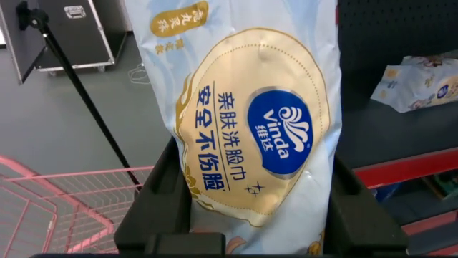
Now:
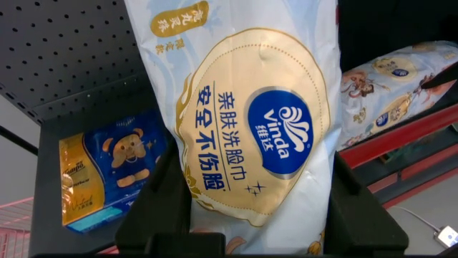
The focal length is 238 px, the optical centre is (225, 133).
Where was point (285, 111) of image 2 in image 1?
moved
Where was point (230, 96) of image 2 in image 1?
moved
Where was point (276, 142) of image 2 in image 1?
moved
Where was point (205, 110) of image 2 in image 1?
moved
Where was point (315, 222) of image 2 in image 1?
moved
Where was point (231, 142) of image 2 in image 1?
moved
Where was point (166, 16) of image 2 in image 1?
moved
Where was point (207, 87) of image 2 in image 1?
moved
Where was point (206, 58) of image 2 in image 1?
moved
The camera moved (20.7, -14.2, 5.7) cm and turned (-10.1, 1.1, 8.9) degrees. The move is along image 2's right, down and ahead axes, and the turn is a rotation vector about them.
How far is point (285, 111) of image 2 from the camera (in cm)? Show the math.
In image 1: it moved, so can't triangulate
Depth by eye ~ 7.5 cm
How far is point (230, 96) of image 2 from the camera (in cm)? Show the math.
In image 1: it moved, so can't triangulate
Depth by eye ~ 7.7 cm
